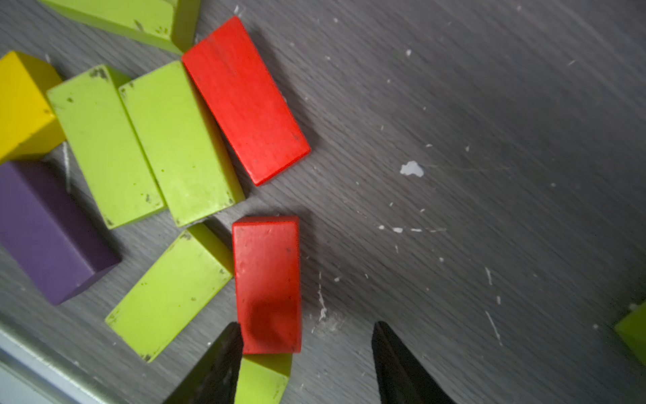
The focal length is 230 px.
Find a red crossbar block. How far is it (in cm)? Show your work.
Pixel: (225, 66)
Opposite edges: (216, 118), (275, 84)
Apparent size = √((275 − 216)² + (118 − 84)²) = 68 px
Physical size ≈ 2.8 cm
Depth = focal length × physical size ÷ apparent size = 230 × 2.8 ÷ 68 = 9.5 cm
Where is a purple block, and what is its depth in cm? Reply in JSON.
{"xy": [50, 237], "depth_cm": 10.4}
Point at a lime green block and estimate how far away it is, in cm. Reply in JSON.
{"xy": [173, 121], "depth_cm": 9.5}
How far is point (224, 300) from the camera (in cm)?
11.8
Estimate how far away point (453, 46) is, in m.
0.100
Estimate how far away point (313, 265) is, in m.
0.114
